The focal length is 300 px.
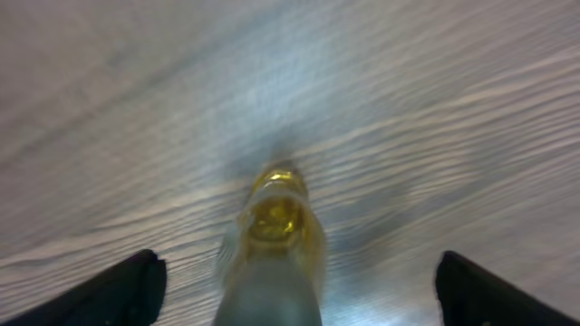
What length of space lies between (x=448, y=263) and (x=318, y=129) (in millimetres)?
158

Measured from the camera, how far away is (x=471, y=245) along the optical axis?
24.5cm

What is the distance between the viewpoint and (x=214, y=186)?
23.7 centimetres

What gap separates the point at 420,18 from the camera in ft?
0.752

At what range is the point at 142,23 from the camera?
22.6 cm

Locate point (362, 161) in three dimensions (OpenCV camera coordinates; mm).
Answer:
(58, -2, 238)

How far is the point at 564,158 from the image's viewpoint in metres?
0.240

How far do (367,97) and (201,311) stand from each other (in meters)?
0.223

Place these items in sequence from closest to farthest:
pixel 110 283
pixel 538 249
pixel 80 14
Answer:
pixel 110 283 → pixel 80 14 → pixel 538 249

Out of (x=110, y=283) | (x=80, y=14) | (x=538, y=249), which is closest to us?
(x=110, y=283)

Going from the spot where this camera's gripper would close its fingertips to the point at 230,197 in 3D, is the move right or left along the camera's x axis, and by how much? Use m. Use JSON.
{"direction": "left", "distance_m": 0.048}

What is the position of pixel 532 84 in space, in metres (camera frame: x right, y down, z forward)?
(0.195, -0.064, 0.235)

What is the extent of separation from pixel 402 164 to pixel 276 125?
4.19 inches

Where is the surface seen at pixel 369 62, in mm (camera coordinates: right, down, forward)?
(62, -80, 231)

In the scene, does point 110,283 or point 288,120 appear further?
point 288,120

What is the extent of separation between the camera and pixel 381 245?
0.800 feet

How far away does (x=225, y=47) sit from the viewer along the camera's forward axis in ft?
0.749

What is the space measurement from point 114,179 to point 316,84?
17.9 cm

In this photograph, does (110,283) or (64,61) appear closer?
(110,283)

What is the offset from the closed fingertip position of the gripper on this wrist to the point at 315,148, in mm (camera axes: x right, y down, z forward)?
(21, -46, 141)

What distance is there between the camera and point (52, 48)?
0.226m

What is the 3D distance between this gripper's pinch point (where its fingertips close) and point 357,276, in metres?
0.172

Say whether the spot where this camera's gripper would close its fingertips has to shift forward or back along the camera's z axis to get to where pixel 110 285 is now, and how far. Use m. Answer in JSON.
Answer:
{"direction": "back", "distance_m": 0.026}

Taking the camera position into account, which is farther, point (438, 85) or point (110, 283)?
point (438, 85)

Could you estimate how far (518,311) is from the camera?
0.060 meters

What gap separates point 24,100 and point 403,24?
0.994 ft

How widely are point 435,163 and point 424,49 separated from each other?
0.091 metres
